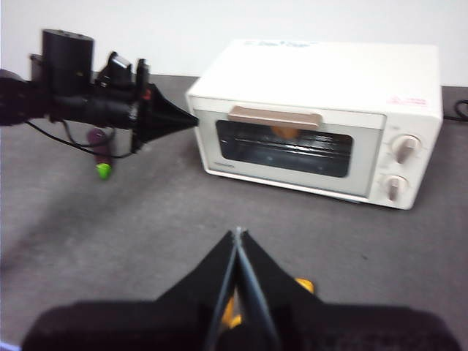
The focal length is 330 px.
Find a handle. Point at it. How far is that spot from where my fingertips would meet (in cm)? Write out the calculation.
Where the fingertips would meet: at (239, 238), depth: about 13.4 cm
Handle: at (300, 121), depth: about 45.0 cm
Forward = object depth - fingertip depth = 45.0 - 13.4 = 31.6 cm
Right of the fingertips: about 8.3 cm
Down from the fingertips: about -9.9 cm
Total distance = sqrt(forward^2 + right^2 + down^2) = sqrt(31.6^2 + 8.3^2 + (-9.9)^2) = 34.1 cm
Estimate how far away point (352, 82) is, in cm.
47.5
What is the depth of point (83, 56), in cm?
42.2
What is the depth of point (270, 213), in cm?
58.1
